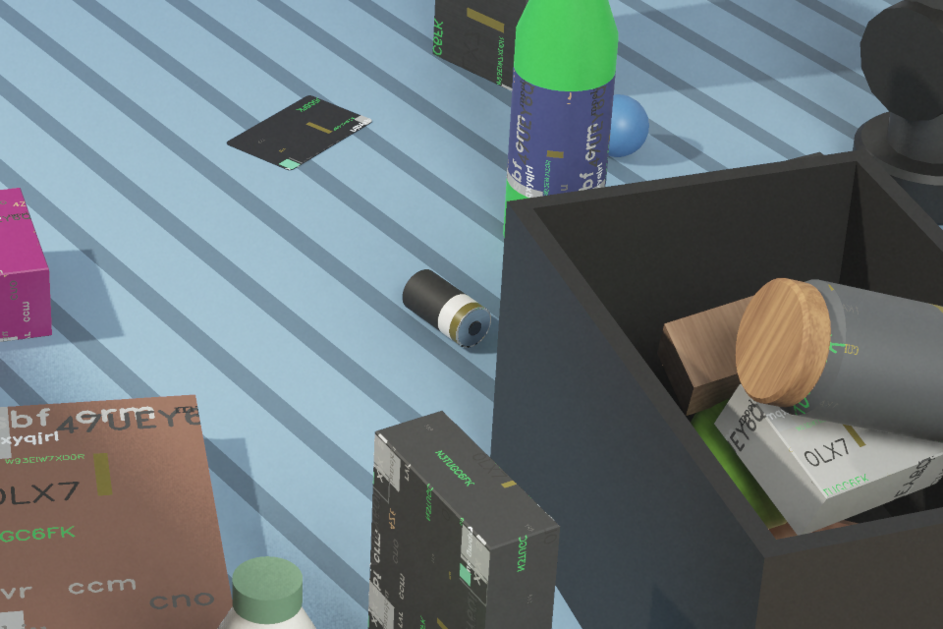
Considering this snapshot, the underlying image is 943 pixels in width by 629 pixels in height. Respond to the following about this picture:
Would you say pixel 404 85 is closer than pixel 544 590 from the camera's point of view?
No

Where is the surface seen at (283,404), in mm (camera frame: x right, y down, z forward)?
(-103, 49, 1493)

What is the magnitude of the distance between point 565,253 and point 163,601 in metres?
0.256

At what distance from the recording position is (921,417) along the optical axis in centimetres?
124.5

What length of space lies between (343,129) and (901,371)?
614mm

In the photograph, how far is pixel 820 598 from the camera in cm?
114.4

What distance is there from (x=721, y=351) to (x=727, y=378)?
0.046 ft

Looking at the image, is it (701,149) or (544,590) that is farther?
(701,149)

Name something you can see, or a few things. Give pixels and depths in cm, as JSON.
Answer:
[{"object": "jar", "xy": [845, 356], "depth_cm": 121.3}, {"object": "battery", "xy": [446, 308], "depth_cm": 154.2}]

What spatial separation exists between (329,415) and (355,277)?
0.469 feet

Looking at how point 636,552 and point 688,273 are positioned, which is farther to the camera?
point 688,273

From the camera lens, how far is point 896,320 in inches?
48.51

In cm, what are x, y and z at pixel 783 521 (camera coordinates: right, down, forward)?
(15.2, 10.1, 132.9)

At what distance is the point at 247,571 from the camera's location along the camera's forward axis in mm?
1160

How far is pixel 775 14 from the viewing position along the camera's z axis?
192.8 cm

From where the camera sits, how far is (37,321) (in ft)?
5.021

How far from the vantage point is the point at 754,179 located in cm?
138.9

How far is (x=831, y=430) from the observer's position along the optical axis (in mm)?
1274
